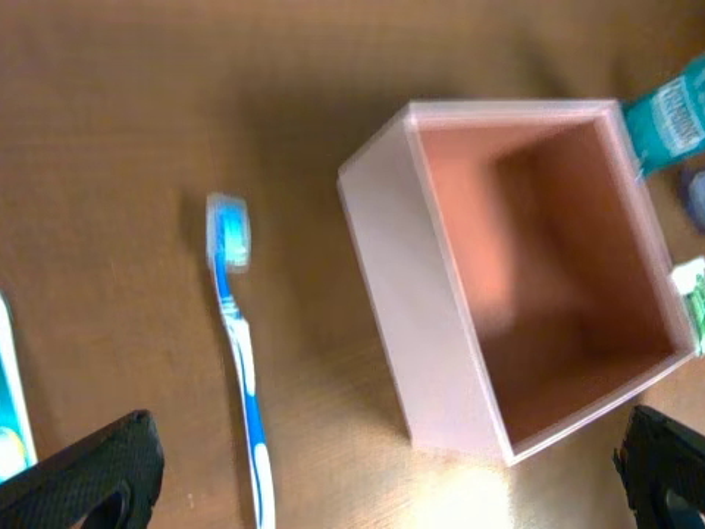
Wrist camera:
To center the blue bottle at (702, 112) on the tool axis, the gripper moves 26.2 cm to the right and 1.2 cm up.
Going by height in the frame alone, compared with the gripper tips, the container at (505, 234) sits higher.
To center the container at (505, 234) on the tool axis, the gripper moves 9.2 cm to the right and 7.9 cm down.
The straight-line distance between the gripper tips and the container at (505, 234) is 32.1 cm.
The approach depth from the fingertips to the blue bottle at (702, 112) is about 34.9 cm.
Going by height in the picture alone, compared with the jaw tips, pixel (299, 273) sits higher.
